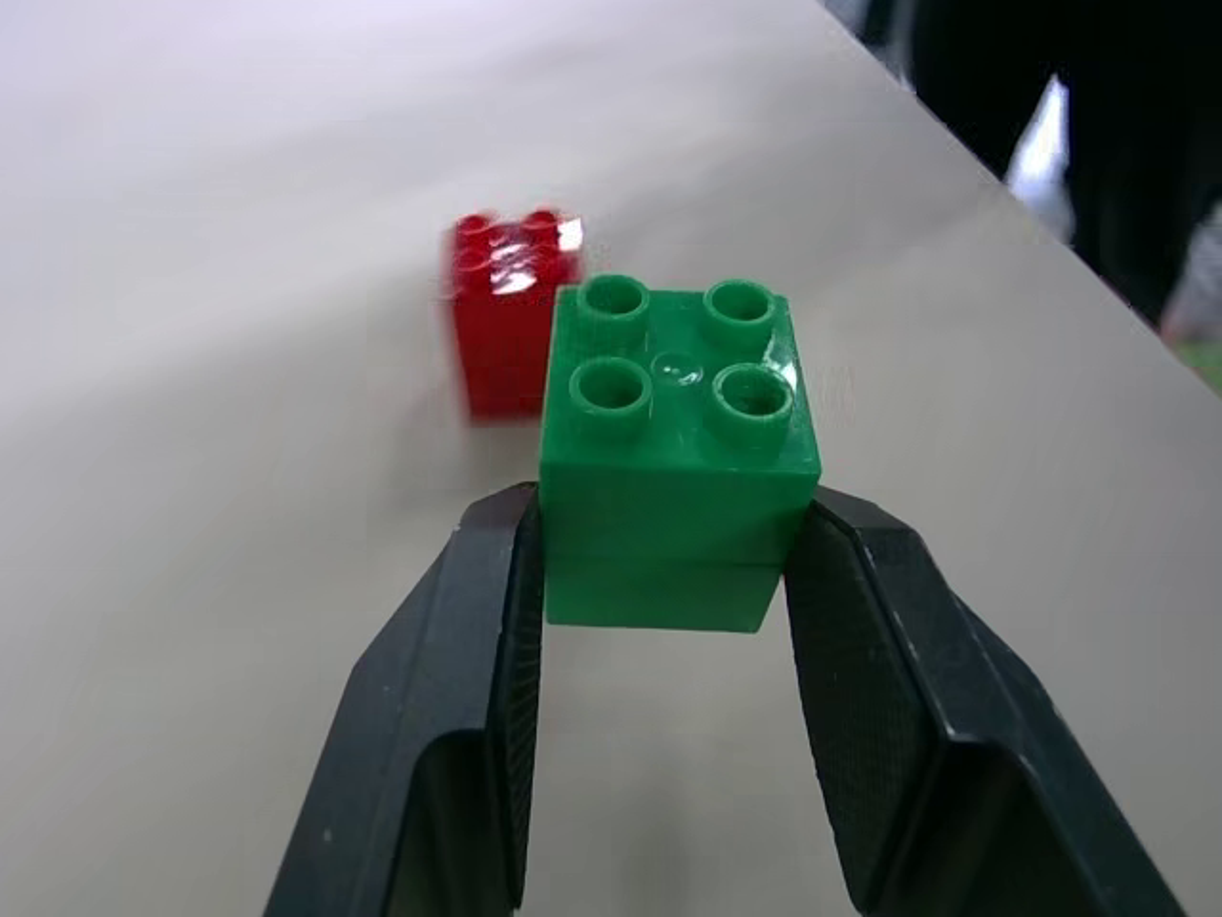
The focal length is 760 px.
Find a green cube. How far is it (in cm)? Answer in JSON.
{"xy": [676, 449], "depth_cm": 8.8}
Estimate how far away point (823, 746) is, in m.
0.08
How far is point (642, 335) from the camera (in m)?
0.10
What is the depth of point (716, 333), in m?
0.10
